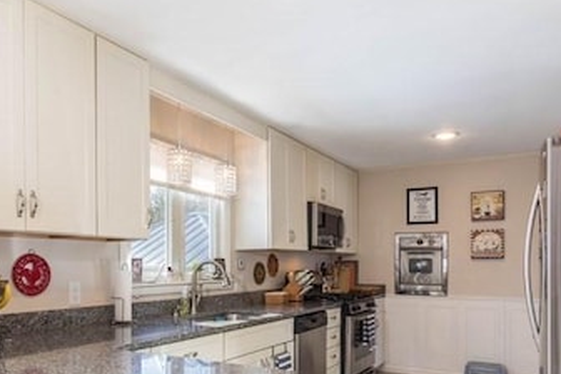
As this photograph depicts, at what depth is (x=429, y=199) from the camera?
5.60m

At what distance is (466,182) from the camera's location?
5478mm

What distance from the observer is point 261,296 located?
4155mm

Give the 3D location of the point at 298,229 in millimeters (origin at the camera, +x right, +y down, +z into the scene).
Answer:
(142, 390, 4355)

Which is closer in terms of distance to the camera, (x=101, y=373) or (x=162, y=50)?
(x=101, y=373)

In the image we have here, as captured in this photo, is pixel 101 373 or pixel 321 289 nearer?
pixel 101 373

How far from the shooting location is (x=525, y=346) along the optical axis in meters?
4.93

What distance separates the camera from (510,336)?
5.02 m

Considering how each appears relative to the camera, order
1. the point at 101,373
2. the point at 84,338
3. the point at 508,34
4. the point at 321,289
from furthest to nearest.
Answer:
the point at 321,289, the point at 508,34, the point at 84,338, the point at 101,373

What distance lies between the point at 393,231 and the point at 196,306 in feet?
10.1

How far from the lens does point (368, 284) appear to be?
5.72 metres

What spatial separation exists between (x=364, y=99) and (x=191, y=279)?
5.61 feet

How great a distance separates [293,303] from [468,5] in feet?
8.91

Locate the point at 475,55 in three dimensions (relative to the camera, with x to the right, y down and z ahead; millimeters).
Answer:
(998, -659, 2792)

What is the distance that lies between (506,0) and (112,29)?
5.64 ft

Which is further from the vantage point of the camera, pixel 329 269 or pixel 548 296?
pixel 329 269

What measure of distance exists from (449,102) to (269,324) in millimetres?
1922

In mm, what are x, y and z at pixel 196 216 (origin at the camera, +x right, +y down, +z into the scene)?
(-644, 231, 3696)

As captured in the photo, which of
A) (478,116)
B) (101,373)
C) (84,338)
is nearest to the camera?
(101,373)

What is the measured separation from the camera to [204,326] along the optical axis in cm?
261

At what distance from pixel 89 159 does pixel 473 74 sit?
7.14 ft

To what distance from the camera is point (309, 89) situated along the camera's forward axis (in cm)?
323

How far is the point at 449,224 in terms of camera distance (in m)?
5.49
